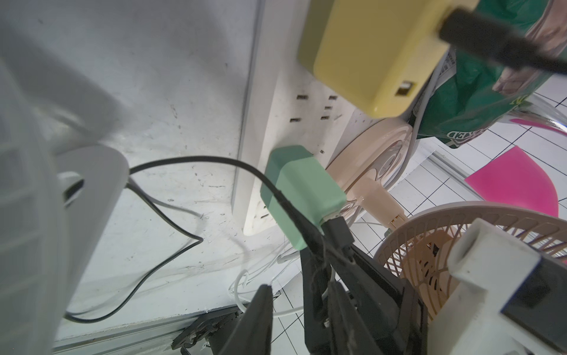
Is the spot at pixel column 117, row 236 nearer the camera than the spot at pixel column 77, row 67, or is it the reverse? -> The spot at pixel column 77, row 67.
Which is nearer to us in this shot, the spot at pixel column 142, row 17 or the spot at pixel column 158, row 127? -> The spot at pixel column 142, row 17.
From this vantage point, how far off is the spot at pixel column 105, row 16? -> 2.5 inches.
depth from camera for the spot at pixel column 168, row 323 -> 11.4 inches.
What's the camera's distance to the spot at pixel column 476, row 147? -> 23.3 inches.
